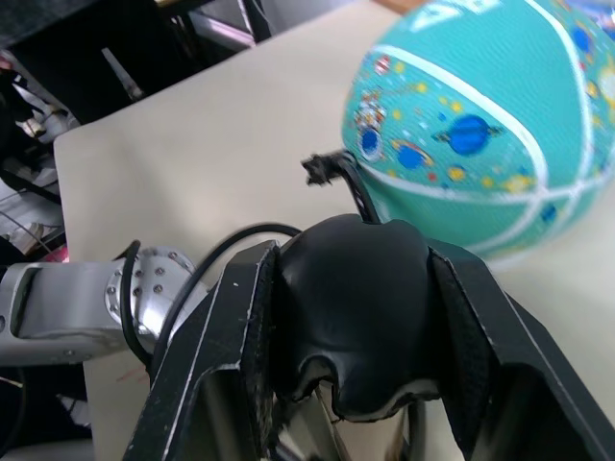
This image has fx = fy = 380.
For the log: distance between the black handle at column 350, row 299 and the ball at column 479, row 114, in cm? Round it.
Estimated: 15 cm.
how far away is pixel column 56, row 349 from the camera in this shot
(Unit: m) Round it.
Pixel column 56, row 349 sits about 0.23 m away.
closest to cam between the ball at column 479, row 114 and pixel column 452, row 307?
The nearer one is pixel column 452, row 307.
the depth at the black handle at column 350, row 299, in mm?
I'd estimate 70 mm.
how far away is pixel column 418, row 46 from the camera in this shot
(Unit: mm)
I'd say 193 mm.
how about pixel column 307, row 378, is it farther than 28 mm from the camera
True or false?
True.
